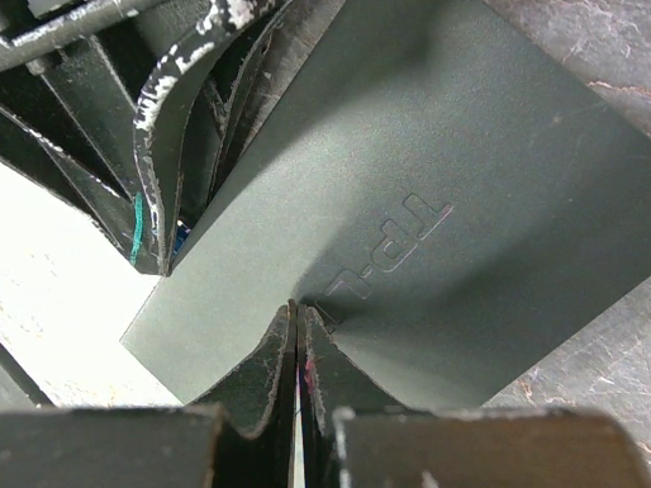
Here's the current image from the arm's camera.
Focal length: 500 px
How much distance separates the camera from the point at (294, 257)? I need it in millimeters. 148 mm
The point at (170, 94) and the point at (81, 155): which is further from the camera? the point at (81, 155)
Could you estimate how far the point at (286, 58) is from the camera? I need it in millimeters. 158 mm
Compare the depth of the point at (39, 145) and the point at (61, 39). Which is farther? the point at (39, 145)
